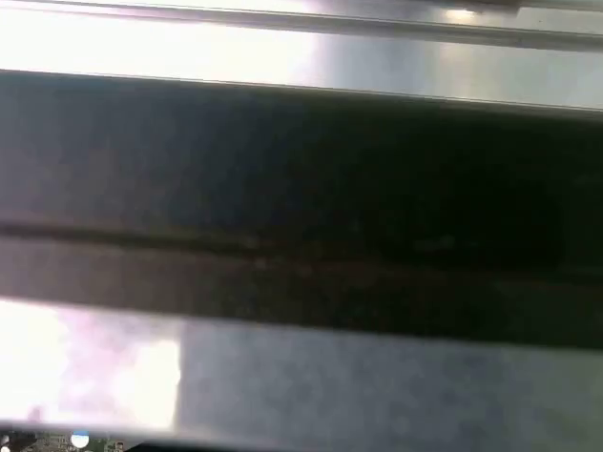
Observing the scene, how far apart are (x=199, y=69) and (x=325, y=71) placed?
0.220ft

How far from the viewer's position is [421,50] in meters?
0.201

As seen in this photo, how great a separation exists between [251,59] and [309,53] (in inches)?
1.23

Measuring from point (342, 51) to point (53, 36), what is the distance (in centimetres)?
15.4

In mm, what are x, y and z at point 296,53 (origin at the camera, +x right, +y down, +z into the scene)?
(-3, -92, 202)

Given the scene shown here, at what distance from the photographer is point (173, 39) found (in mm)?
203

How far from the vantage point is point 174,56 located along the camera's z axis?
20.2 centimetres

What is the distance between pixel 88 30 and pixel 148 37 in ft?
0.107

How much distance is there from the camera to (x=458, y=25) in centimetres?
20.1

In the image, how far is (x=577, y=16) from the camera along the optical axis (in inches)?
7.90

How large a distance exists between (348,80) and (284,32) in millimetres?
43

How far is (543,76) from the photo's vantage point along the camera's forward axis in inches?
7.81

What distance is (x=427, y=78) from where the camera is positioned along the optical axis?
7.88 inches

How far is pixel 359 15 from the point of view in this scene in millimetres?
202

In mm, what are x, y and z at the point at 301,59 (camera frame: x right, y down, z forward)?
(0, -89, 202)

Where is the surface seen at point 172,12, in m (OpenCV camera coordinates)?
(-0.070, -0.115, 0.203)

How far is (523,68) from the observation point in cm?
19.9
